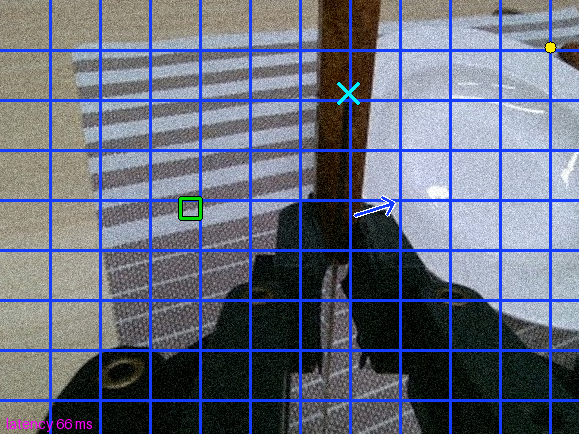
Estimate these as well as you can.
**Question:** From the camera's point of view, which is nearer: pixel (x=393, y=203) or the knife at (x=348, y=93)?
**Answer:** the knife at (x=348, y=93)

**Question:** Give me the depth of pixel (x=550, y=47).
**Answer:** 33.6 cm

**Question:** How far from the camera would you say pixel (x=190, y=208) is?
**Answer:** 20.9 cm

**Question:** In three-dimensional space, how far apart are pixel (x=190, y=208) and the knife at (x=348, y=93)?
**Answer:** 14.7 cm

